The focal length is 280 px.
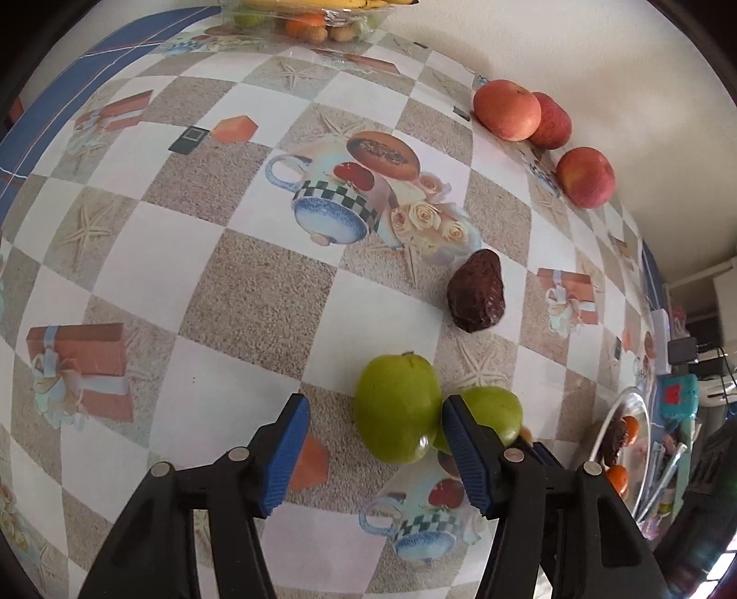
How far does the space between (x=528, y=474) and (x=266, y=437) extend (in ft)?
0.268

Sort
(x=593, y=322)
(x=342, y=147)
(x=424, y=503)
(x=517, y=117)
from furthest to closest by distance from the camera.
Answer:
1. (x=593, y=322)
2. (x=517, y=117)
3. (x=342, y=147)
4. (x=424, y=503)

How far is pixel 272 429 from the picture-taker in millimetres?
85

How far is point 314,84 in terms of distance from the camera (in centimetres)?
15.9

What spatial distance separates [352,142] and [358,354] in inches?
5.36

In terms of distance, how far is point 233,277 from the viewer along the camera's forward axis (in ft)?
0.409

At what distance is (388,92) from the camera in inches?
7.11

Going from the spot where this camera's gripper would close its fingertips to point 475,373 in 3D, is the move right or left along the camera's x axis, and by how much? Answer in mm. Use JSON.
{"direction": "right", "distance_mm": 61}

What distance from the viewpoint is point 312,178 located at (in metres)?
0.145

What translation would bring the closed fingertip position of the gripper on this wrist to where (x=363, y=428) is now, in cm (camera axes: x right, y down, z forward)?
(-0.4, 1.2, -1.0)

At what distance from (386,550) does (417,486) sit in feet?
0.143

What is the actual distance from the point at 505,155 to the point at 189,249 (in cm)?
26.8

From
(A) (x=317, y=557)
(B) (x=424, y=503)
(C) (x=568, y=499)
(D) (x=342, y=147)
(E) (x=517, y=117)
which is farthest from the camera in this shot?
(E) (x=517, y=117)

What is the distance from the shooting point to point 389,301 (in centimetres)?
14.9

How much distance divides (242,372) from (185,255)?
0.066 meters

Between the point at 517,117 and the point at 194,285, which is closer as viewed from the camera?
the point at 194,285

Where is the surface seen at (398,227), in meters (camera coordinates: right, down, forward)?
(0.015, -0.056, 0.158)

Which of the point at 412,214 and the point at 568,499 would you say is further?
the point at 412,214

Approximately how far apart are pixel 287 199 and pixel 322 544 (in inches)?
7.27

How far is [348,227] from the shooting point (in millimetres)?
149

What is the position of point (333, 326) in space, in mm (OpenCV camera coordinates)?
(-19, 1, 137)

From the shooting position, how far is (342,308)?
14.0cm

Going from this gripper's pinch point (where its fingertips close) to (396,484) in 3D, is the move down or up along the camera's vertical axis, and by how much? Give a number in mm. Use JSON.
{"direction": "down", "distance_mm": 49}

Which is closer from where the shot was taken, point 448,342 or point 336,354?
point 336,354

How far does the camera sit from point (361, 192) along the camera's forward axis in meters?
0.154

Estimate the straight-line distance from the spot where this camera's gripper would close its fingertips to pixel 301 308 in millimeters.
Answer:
54

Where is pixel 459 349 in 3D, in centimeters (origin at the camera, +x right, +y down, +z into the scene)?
(5.0, 1.4, 15.8)
